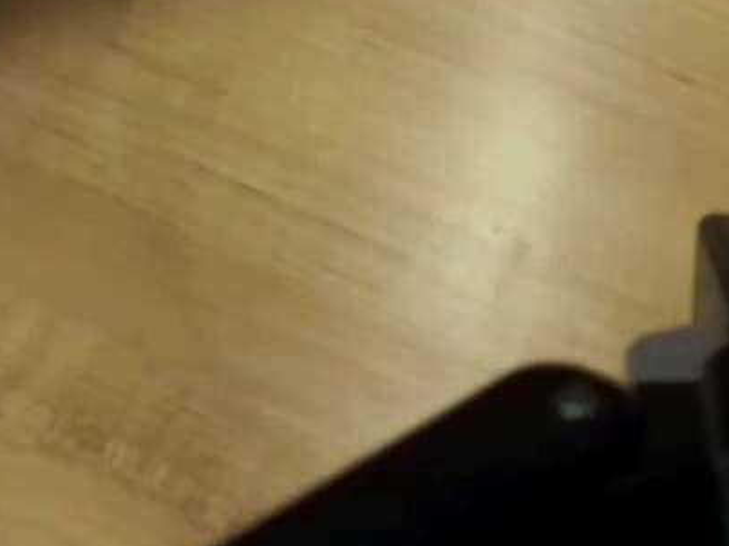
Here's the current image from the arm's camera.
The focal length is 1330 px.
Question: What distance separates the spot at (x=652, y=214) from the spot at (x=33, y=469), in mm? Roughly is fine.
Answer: 132mm

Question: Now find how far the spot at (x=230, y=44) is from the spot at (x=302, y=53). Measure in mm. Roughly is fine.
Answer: 15mm

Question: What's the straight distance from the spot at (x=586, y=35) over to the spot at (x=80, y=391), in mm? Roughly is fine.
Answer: 123mm

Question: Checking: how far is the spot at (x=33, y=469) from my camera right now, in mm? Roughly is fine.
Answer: 278mm

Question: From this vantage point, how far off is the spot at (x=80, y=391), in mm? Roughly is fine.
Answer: 277mm

